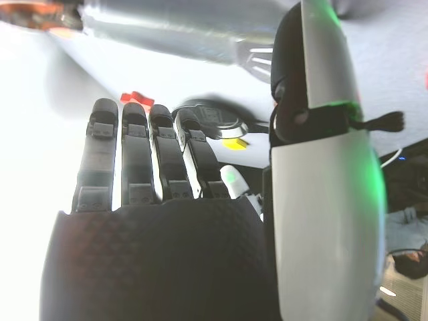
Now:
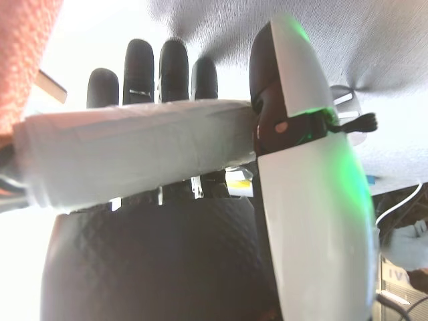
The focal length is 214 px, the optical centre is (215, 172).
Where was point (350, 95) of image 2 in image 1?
hidden
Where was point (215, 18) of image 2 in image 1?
out of view
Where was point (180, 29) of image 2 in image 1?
out of view
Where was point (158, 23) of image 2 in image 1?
out of view
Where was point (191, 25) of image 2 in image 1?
out of view
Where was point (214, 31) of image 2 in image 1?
out of view
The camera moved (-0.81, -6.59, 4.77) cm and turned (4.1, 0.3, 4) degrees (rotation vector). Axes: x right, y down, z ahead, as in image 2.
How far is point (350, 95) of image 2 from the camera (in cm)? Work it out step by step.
Match in image 1: hidden, so can't triangulate
Estimated depth ~ 16.7 cm
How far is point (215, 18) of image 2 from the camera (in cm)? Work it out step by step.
Match in image 1: out of view, so can't triangulate
Estimated depth ~ 11.9 cm
